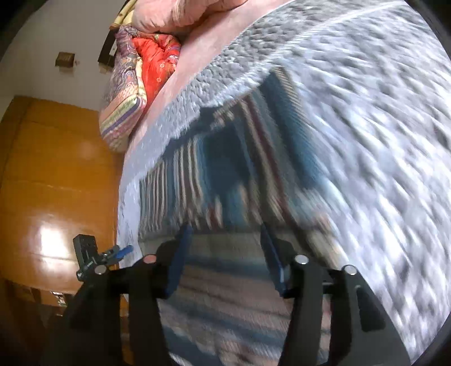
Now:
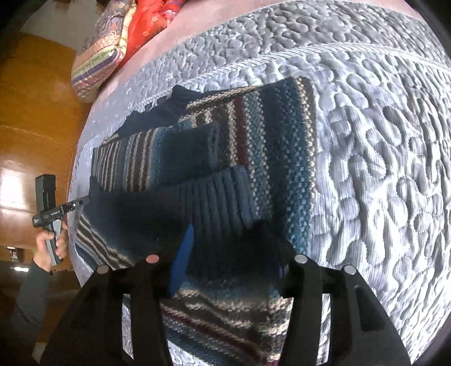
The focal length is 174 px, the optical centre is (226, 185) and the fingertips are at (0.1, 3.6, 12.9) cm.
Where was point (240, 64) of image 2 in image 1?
[242, 78]
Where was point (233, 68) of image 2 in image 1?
[238, 82]
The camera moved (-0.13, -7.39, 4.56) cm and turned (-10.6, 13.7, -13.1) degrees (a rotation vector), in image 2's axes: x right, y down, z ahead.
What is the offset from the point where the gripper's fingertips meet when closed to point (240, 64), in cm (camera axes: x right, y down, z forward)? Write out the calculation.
Match in image 1: (242, 78)
Lens distortion: significant, but it mostly cancels in the depth
With the camera's turn undone = (242, 78) rotated by (10.6, -13.7, 13.1) degrees = (231, 32)
Shift in y = 32 - 64 = -32 px
Pixels from centre = 32 - 185 = -153 px
Depth = (focal length * move down - pixels from centre * move ahead) / shift = (174 * (-7.39) - (-153) * 4.56) / (-32) = (-1285.86 - (-697.68)) / (-32) = -588.18 / (-32) = 18.4 cm
Right of the camera ~ 1.7 cm
Down from the camera ~ -15.7 cm
From the fingertips = (right, down, depth) - fingertips = (1.7, -15.7, 18.4) - (0.1, 3.6, 12.9) = (1.6, -19.3, 5.5) cm
If I closed now, would that point be between the fingertips? no
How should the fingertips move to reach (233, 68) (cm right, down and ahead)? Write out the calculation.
Match in image 1: (238, 82)
Lens distortion: significant, but it mostly cancels in the depth
With the camera's turn undone = (238, 82) rotated by (10.6, -13.7, 13.1) degrees = (226, 35)
Shift in y = 35 - 68 = -33 px
Pixels from centre = 35 - 185 = -150 px
Depth = (focal length * move down - pixels from centre * move ahead) / shift = (174 * (-7.39) - (-150) * 4.56) / (-33) = (-1285.86 - (-684)) / (-33) = -601.86 / (-33) = 18.2 cm
Right of the camera ~ 0.9 cm
Down from the camera ~ -14.8 cm
From the fingertips = (right, down, depth) - fingertips = (0.9, -14.8, 18.2) - (0.1, 3.6, 12.9) = (0.8, -18.4, 5.3) cm
If I closed now, would that point be between the fingertips? no
